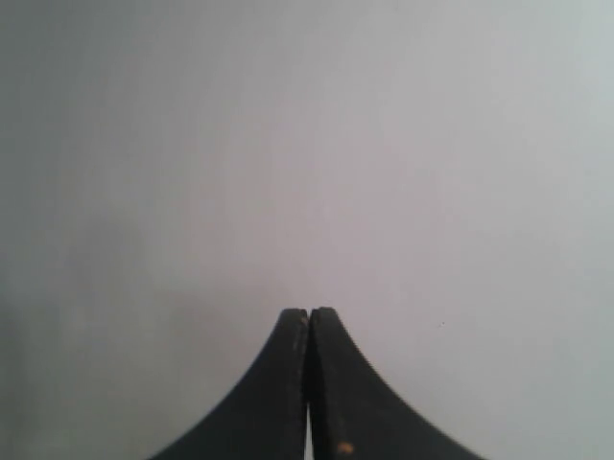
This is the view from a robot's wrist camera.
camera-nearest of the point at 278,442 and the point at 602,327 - the point at 278,442
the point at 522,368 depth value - 64.8 centimeters
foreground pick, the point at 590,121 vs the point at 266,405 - the point at 266,405
